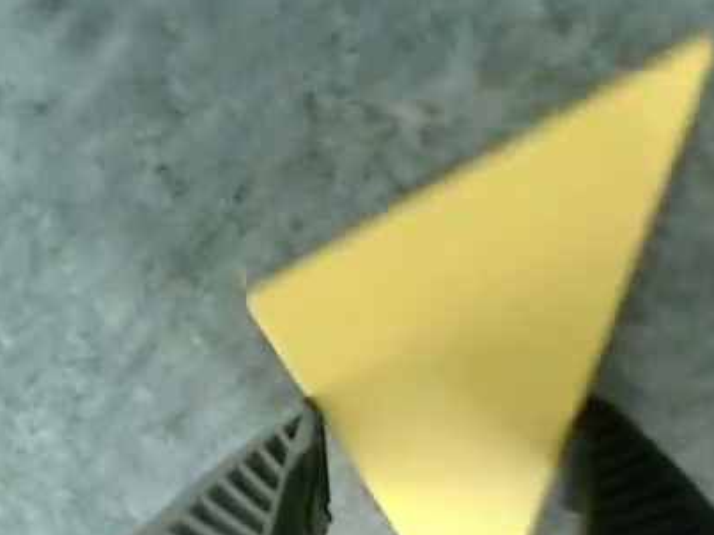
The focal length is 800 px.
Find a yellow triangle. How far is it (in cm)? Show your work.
Location: (445, 330)
Edges: (333, 245), (603, 348)
Size in pixels = √((603 − 333)² + (348 − 245)²) = 289 px
Physical size ≈ 4.7 cm
Distance = focal length × physical size ÷ size in pixels = 800 × 4.7 ÷ 289 = 13.0 cm
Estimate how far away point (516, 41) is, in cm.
11.9
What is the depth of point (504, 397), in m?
0.128
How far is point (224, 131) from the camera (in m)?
0.129
